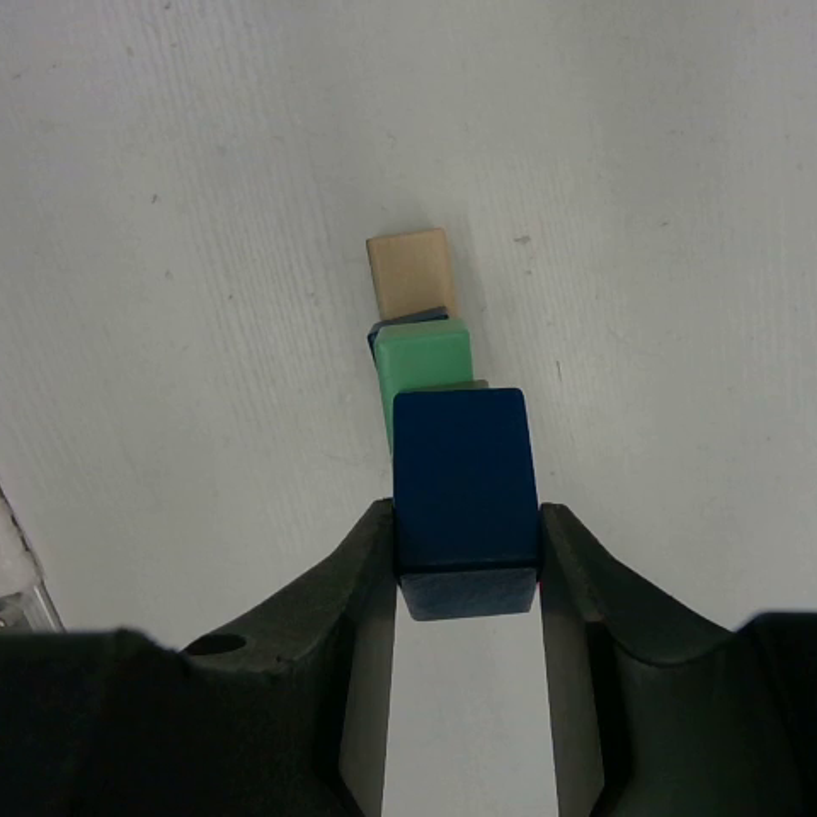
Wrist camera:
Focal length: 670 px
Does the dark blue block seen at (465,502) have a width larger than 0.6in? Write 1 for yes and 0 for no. 1
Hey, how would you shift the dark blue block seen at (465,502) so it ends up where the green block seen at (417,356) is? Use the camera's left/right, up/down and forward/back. 0.6in to the left, then 1.4in up, then 2.8in forward.
